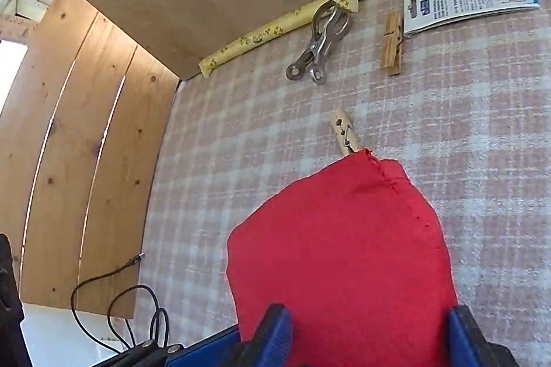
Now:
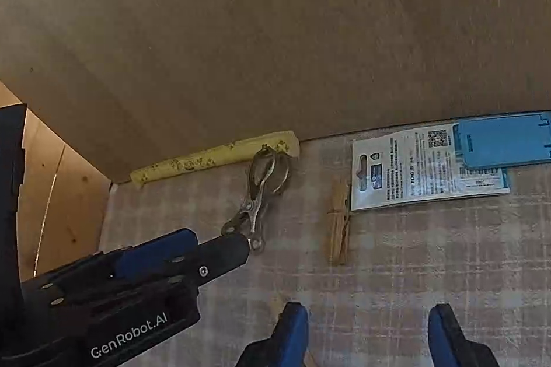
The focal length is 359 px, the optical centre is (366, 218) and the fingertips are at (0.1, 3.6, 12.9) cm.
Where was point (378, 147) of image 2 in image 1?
out of view
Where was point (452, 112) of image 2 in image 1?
out of view
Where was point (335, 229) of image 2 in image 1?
[389, 45]
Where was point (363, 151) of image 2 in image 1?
out of view
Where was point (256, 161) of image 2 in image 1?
[320, 15]
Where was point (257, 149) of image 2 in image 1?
[321, 5]
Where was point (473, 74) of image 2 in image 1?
out of view
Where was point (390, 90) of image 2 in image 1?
out of view
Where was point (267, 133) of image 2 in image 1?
out of view
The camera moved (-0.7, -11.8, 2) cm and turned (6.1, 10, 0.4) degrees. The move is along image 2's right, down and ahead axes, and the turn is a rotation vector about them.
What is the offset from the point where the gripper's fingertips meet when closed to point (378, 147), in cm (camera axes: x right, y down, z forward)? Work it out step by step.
In image 1: out of view, so can't triangulate
Depth ≈ 27.0 cm
Right of the camera = (x − centre x) × depth ÷ focal length = (378 − 366) × 27.0 ÷ 359 = 0.9 cm
Down from the camera = (y − centre y) × depth ÷ focal length = (147 − 218) × 27.0 ÷ 359 = -5.3 cm
Offset = (right, down, depth) − fingertips = (0.9, -5.3, 27.0) − (0.1, 3.6, 12.9) = (0.8, -8.9, 14.1) cm
Is that point where the fingertips would close? no
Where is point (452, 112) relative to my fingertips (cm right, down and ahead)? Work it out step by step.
In image 1: out of view, so can't triangulate
Depth ≈ 23.1 cm
Right of the camera ≈ 5.9 cm
Down from the camera ≈ -7.2 cm
Offset = (right, down, depth) − fingertips = (5.9, -7.2, 23.1) − (0.1, 3.6, 12.9) = (5.8, -10.8, 10.2) cm
Is that point where the fingertips would close? no
